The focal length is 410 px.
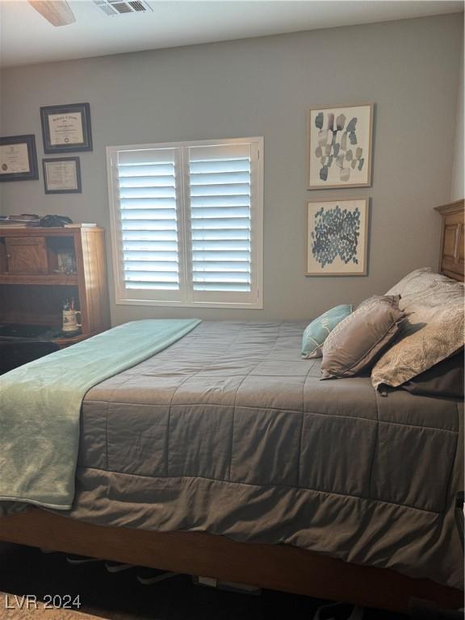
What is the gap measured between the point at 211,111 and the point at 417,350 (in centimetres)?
233

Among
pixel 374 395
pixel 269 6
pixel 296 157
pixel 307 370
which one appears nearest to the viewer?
pixel 374 395

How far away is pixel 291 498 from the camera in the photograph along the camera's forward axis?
1.38 meters

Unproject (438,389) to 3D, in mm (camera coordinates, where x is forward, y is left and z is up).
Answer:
(1321, -665, -256)

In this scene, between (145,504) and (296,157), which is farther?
(296,157)

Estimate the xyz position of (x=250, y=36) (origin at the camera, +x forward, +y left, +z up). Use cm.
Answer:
(274, -12, 183)

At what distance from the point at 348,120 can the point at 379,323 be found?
1.76 m

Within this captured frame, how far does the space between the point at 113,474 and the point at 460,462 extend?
3.89 ft

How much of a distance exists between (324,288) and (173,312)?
1.19 meters

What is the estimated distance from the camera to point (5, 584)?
65.6 inches

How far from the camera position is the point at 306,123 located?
2.78m

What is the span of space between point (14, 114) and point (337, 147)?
2.57m

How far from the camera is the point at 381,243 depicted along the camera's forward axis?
2801 millimetres

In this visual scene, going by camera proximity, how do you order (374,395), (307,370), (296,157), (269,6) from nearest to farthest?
(374,395), (307,370), (269,6), (296,157)

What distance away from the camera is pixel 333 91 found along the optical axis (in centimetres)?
271

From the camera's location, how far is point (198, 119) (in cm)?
295

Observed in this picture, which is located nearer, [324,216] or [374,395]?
[374,395]

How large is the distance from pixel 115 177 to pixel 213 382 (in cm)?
218

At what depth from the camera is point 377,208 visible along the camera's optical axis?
2.77m

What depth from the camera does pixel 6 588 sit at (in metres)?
1.65

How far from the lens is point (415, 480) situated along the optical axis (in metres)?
1.30

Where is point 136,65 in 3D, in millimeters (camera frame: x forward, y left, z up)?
(2988, 697, 1780)
